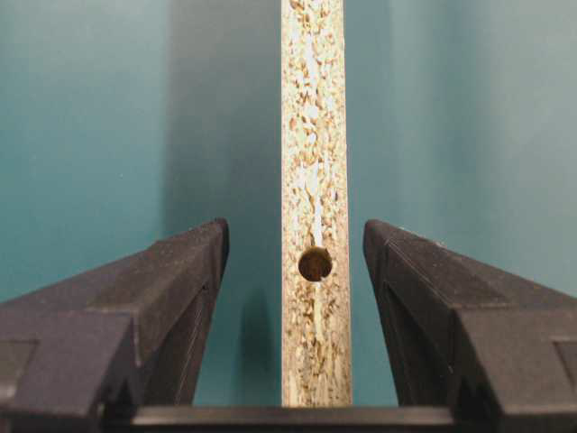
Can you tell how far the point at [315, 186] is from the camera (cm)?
I'd estimate 13.7 centimeters.
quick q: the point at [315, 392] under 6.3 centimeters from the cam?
no
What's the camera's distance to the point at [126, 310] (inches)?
The depth is 3.7 inches.
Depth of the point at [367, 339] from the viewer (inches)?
Depth: 7.0 inches.
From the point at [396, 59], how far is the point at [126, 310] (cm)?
Around 13.7 centimeters.
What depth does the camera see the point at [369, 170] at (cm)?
Its depth is about 18.8 centimeters.
